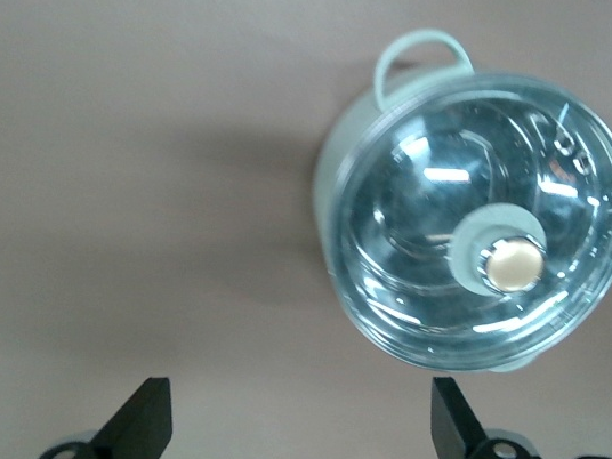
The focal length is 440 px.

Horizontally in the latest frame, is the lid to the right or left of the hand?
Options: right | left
right
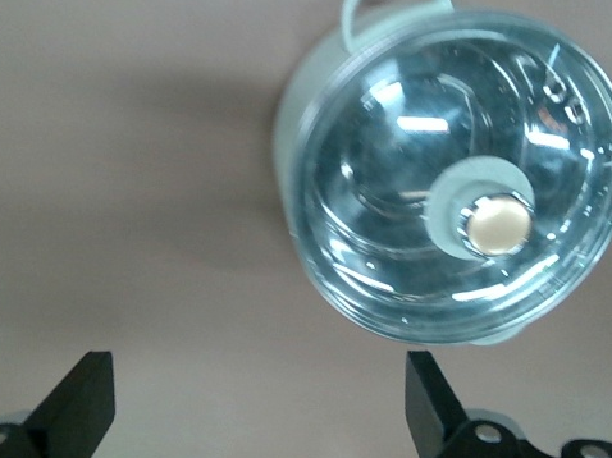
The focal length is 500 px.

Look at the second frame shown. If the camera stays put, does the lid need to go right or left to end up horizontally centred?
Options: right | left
left
